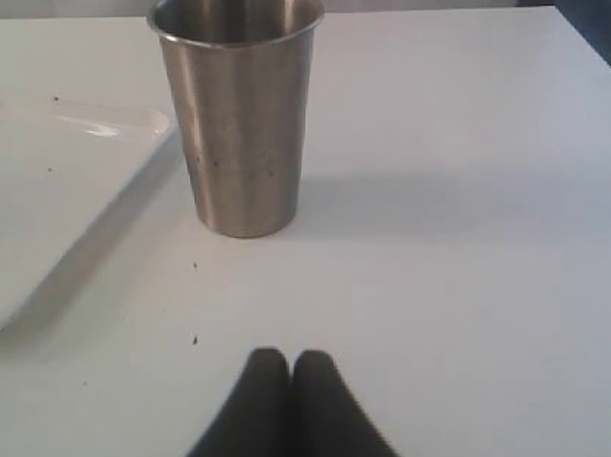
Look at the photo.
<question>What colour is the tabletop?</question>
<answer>The tabletop is white.</answer>
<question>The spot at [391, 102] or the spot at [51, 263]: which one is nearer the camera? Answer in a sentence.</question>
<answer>It's the spot at [51, 263].</answer>
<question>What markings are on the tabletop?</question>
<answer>There are a few small dark specks on the tabletop.</answer>
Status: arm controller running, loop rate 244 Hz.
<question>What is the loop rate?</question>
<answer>244 Hz</answer>
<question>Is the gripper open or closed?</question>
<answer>The gripper looks closed, with its two fingers together.</answer>
